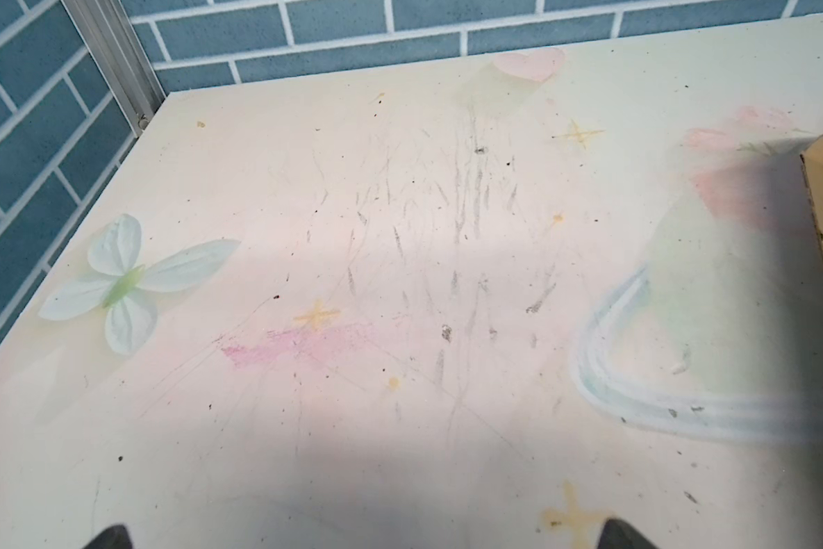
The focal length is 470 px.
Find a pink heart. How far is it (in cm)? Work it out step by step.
Pixel: (538, 64)
Edge pixels: (501, 70), (562, 62)
Apparent size = √((562 - 501)² + (70 - 62)²) = 62 px
True size ≈ 4.6 cm
Distance = focal length × true size / apparent size = 470 × 4.6 / 62 = 34.9 cm
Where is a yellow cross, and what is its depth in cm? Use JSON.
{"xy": [575, 515], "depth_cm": 16.5}
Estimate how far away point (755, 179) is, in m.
0.250
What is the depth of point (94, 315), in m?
0.272
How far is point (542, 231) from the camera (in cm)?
25.2
